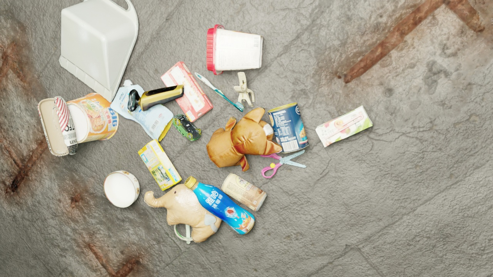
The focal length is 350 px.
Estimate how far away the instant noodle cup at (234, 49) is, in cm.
85.5
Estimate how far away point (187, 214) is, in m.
0.96
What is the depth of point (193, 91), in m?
0.95
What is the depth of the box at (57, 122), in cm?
96.4
